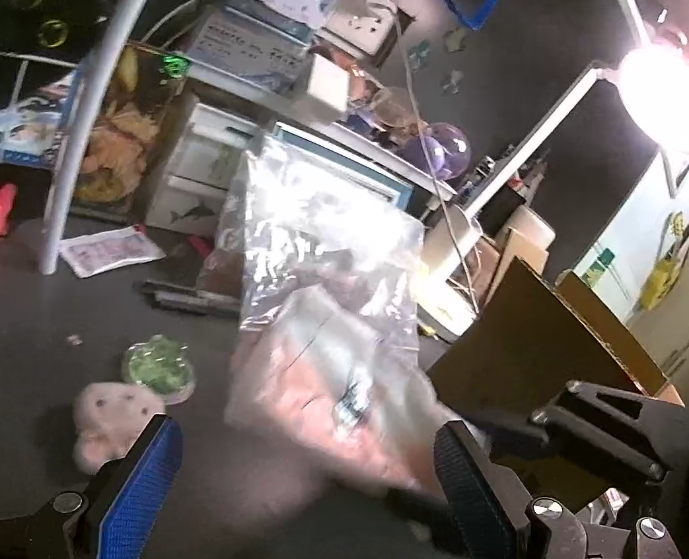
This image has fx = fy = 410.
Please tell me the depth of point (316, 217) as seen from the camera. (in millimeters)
344
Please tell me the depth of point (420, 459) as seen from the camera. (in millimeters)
154
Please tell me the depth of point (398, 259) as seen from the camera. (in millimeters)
425
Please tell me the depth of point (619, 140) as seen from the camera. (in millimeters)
623
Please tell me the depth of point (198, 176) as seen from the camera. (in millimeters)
336
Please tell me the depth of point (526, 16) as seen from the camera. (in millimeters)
547
